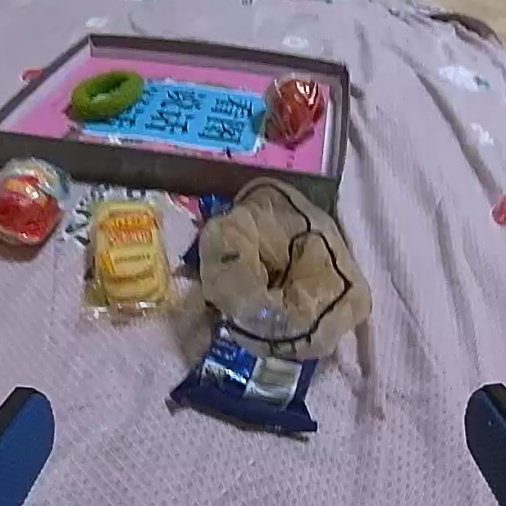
(1) Suppose the red wrapper at 297,102 and the beige soft toy at 324,299 were shifted, keeping their distances from the camera, so it looked straight through both. Which would be at the back, the beige soft toy at 324,299 or the red wrapper at 297,102?
Solution: the red wrapper
(2) In standard image coordinates, where y grows downward, which of the beige soft toy at 324,299 or the red wrapper at 297,102 has the smaller y value?
Solution: the red wrapper
(3) If the items were numbered upward starting from the bottom of the picture, which of the blue snack packet at 260,391 or the beige soft toy at 324,299 gets the smaller number?
Solution: the blue snack packet
